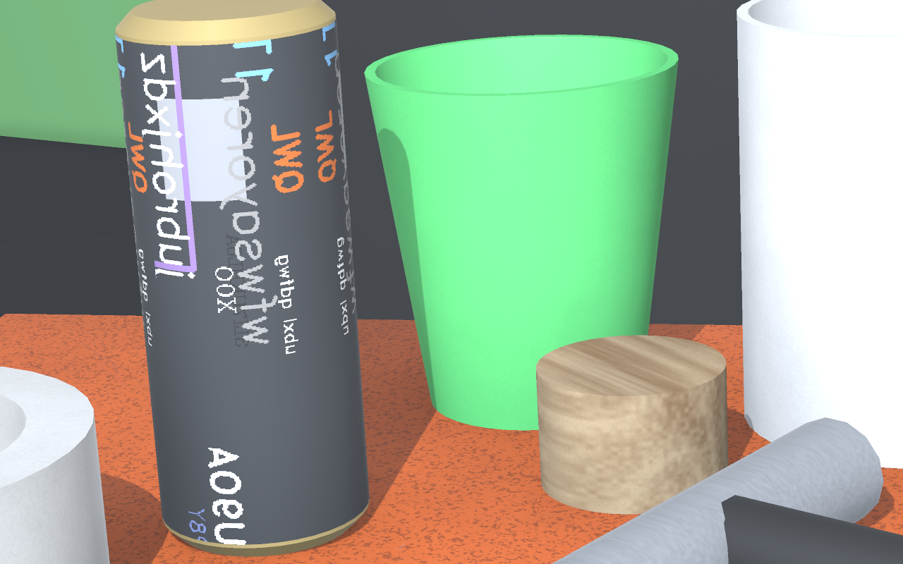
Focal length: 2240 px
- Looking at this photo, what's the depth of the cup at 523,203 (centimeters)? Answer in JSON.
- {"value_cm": 60.2}
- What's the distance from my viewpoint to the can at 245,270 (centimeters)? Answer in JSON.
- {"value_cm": 52.9}
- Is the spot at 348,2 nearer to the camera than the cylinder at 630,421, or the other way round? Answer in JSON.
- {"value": "cylinder at 630,421"}
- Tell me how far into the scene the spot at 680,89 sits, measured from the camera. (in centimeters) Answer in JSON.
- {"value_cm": 99.7}
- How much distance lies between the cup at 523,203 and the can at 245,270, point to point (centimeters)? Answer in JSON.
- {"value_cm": 10.1}
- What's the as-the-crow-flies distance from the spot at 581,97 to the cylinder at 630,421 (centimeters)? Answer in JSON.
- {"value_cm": 9.0}
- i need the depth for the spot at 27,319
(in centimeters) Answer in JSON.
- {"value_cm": 76.1}
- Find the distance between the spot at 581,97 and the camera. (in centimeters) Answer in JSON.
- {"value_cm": 59.2}
